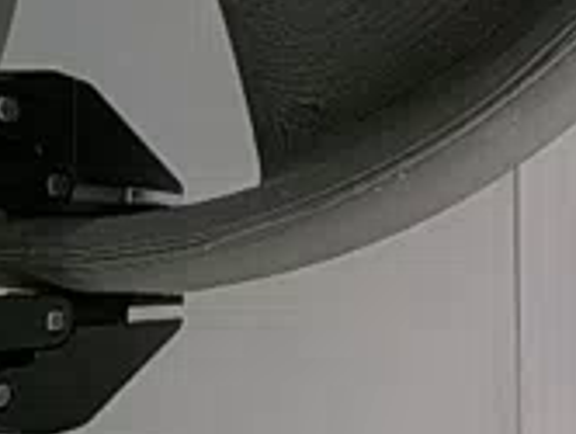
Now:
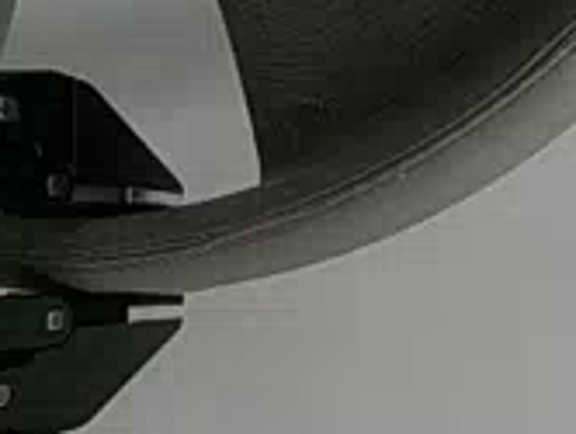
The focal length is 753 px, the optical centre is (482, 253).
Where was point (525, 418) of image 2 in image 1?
out of view
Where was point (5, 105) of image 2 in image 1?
on the gripper
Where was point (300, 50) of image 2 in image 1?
moved
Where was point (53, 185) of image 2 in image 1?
on the gripper
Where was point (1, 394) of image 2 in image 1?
on the gripper
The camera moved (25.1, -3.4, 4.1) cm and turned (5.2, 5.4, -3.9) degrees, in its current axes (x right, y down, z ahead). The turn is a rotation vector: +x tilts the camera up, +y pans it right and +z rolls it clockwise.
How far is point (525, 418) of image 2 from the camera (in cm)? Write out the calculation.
Same point in image 1: out of view, so can't triangulate
Depth by eye ≈ 39.0 cm
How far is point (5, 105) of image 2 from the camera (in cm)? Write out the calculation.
Same point in image 1: it moves with the camera, so can't triangulate
Depth by eye ≈ 11.9 cm
